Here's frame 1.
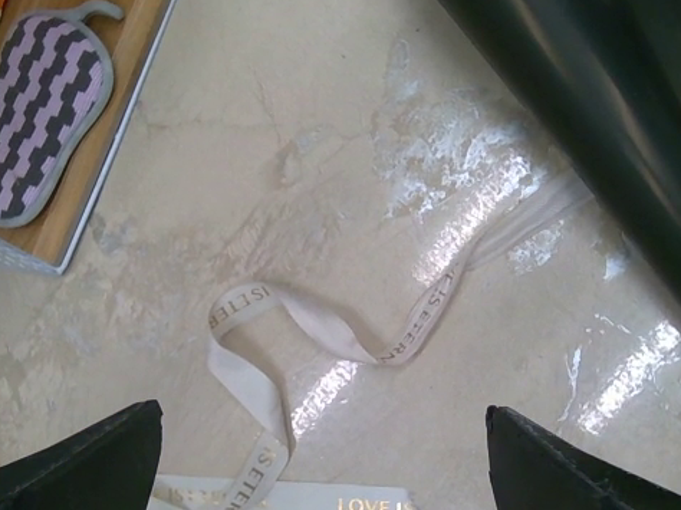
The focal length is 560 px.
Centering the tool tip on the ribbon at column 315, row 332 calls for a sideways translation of 0.6 in left.
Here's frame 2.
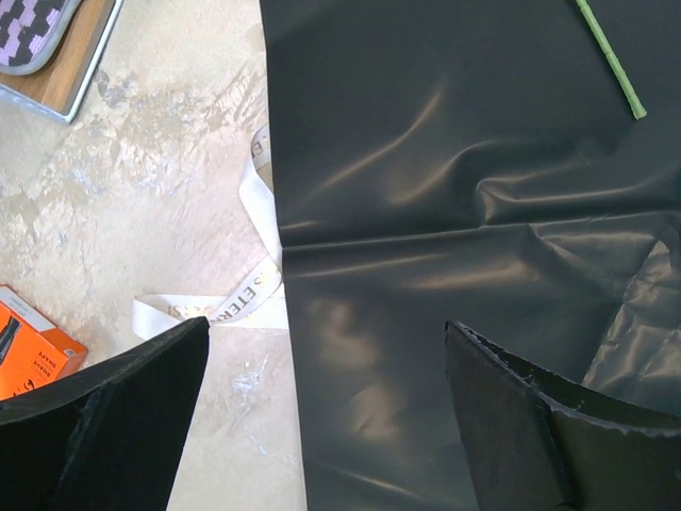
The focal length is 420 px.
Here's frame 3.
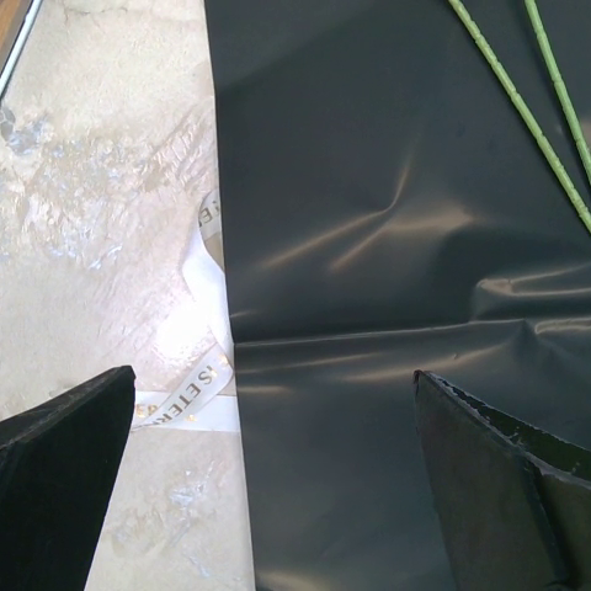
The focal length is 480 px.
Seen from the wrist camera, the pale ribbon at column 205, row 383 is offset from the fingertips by 2.1 in left.
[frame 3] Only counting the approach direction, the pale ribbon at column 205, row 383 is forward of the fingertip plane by 3.6 in.
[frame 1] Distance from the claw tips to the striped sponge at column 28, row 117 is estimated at 14.2 in.
